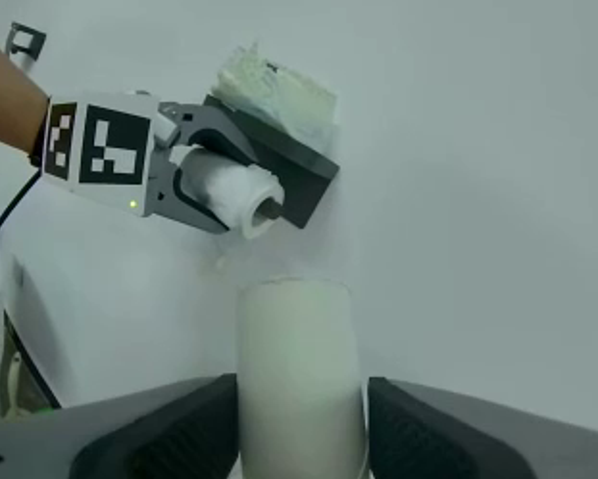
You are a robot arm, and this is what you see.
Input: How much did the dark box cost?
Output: Can't tell from the photo
Input: What's the camera depth reading for the spot at pixel (464, 378), in inches?
Output: Around 12.2 inches.
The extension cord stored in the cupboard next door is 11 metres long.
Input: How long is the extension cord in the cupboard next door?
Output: 11 metres
Input: How far from the camera would you say the spot at pixel (397, 258) is, in inches?
Output: Around 13.3 inches.
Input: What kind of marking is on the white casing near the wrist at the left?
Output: It has black squares with blocky white patterns inside, like coded tags.
Input: Of the point located at (306, 449) and the spot at pixel (164, 16), which is a longer way from the camera?
Output: The spot at pixel (164, 16).
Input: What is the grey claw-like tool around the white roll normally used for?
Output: Gripping and holding objects
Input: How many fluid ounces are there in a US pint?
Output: There are 16 US fluid ounces in a US pint.
